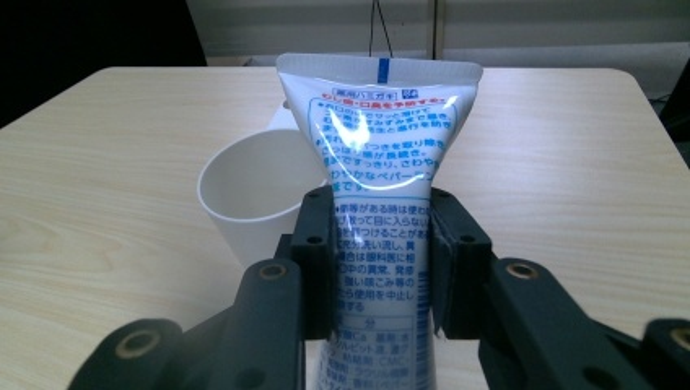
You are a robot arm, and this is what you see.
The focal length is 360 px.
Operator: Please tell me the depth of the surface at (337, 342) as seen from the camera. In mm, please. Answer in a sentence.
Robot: The z-distance from the camera to the surface at (337, 342) is 87 millimeters.
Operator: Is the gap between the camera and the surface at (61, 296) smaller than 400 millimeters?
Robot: yes
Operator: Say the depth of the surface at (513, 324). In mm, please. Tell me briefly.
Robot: The depth of the surface at (513, 324) is 60 millimeters.
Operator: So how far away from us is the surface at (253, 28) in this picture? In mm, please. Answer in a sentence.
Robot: The photo places the surface at (253, 28) at a depth of 1548 millimeters.
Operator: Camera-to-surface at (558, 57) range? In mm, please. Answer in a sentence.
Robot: Measured from the camera, the surface at (558, 57) is 1368 millimeters away.
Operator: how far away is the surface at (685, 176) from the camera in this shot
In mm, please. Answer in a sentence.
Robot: Seen from the camera, the surface at (685, 176) lies at a depth of 277 millimeters.
